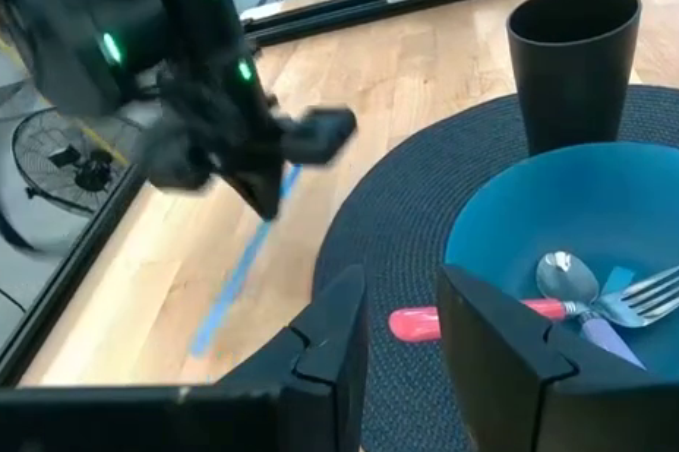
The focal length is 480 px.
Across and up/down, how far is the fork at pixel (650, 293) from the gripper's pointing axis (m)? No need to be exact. right: 0.16, down: 0.09
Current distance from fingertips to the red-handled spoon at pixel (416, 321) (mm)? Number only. 120
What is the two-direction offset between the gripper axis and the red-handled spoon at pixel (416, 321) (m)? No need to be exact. right: 0.02, down: 0.07
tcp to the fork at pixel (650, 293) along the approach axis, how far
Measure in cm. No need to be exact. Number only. 14
